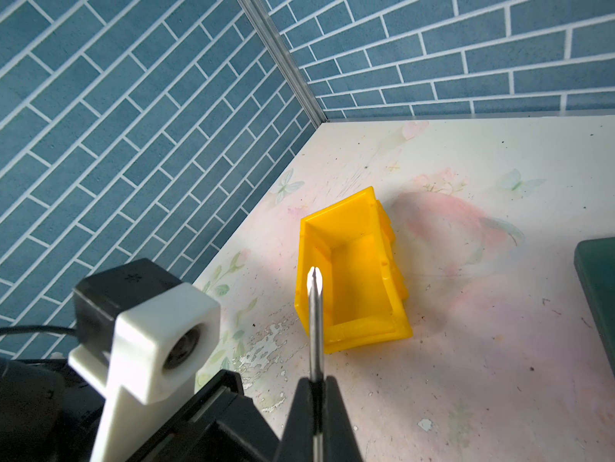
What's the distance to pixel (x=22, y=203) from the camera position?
494 millimetres
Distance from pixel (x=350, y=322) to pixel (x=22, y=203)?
627 millimetres
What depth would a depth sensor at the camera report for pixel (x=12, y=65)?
449 millimetres
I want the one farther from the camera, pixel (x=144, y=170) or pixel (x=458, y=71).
Pixel (x=144, y=170)
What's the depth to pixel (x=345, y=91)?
642 millimetres
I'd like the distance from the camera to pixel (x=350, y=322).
301 millimetres
